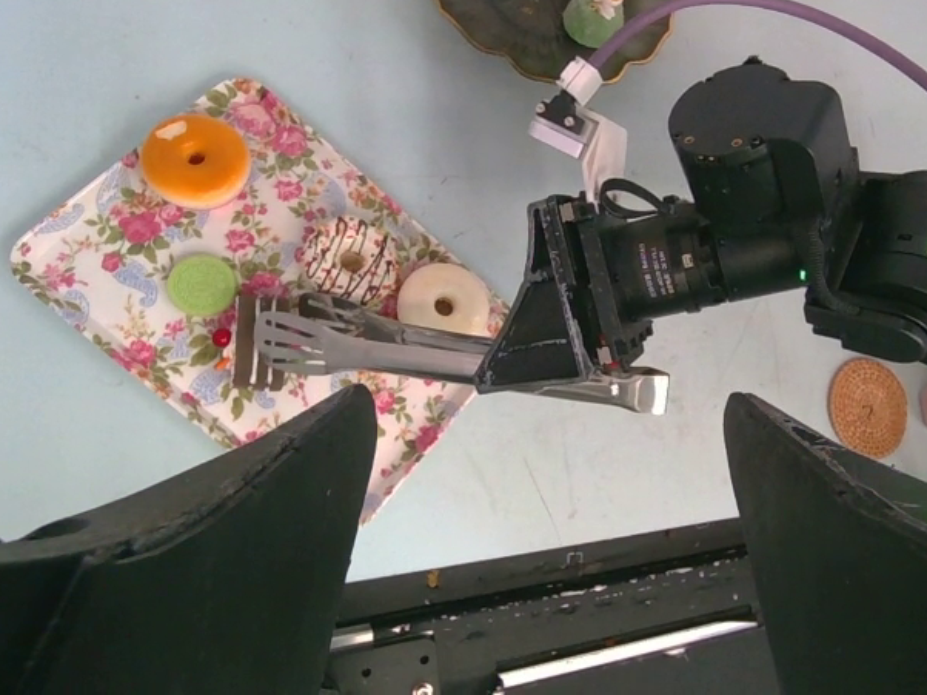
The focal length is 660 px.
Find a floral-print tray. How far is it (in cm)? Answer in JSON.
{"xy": [94, 259], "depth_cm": 45.0}
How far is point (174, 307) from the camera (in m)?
0.461
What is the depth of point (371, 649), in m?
0.462
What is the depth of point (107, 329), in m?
0.446
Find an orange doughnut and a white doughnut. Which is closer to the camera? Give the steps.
Orange doughnut: pixel (193, 148), depth ≈ 45.6 cm
White doughnut: pixel (442, 302), depth ≈ 51.1 cm
Compare the depths: 45.6 < 51.1
Answer: orange doughnut
